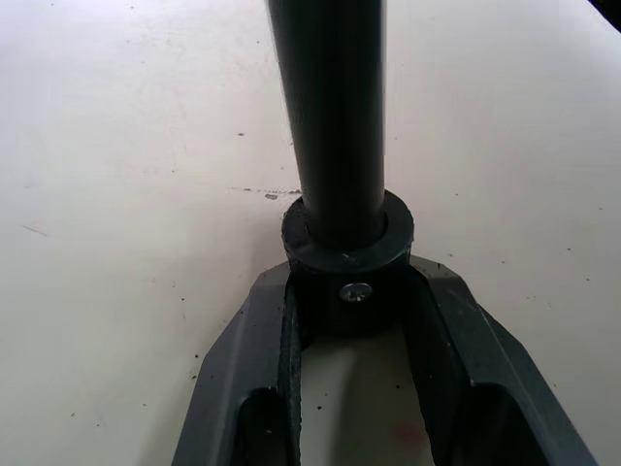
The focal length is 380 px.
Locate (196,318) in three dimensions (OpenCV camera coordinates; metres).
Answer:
(-0.031, 0.022, 0.101)

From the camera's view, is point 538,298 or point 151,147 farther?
point 151,147

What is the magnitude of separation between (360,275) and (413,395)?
3.5 centimetres

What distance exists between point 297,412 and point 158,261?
66 mm

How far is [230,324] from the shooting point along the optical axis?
70mm

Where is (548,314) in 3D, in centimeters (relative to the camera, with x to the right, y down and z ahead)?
(6.2, 2.1, 9.9)

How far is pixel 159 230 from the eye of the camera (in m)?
0.122

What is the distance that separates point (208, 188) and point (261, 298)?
7.2 centimetres

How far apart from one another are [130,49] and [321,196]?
0.669ft

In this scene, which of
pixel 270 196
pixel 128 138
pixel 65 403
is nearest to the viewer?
pixel 65 403

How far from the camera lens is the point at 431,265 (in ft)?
0.268

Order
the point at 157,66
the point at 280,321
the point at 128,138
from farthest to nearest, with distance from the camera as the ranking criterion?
1. the point at 157,66
2. the point at 128,138
3. the point at 280,321

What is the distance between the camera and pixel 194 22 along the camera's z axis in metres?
0.234

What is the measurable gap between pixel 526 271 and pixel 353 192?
0.069m

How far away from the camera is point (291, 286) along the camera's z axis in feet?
0.265

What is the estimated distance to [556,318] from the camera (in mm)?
98

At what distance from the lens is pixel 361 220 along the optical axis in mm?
73

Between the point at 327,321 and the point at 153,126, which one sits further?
the point at 153,126

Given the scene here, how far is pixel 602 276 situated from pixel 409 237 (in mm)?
69

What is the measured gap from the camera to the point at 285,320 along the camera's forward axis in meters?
0.070

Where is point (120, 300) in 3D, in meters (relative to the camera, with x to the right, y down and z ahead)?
(-0.054, 0.019, 0.106)

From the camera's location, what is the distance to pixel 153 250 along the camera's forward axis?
11.6cm

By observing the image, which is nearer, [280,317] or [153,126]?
[280,317]
